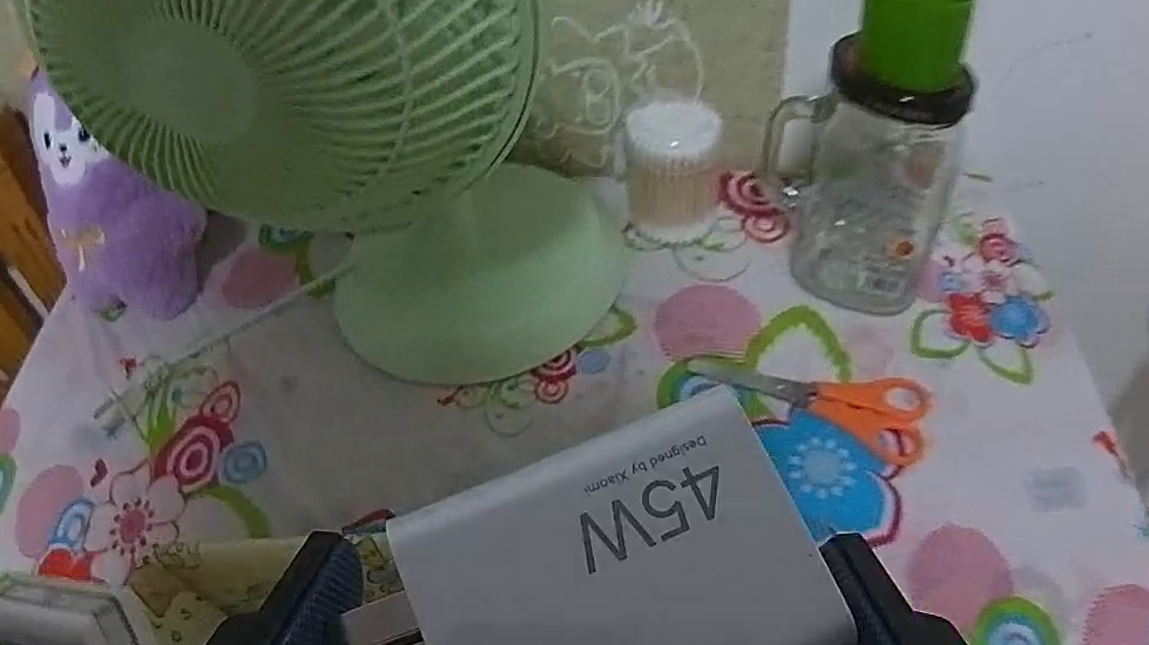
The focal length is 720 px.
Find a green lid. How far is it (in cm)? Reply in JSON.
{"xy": [916, 14], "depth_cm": 25.9}
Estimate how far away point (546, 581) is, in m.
0.094
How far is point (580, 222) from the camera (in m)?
0.419
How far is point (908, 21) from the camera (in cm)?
26.3
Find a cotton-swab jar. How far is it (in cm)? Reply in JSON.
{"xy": [674, 136], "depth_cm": 38.4}
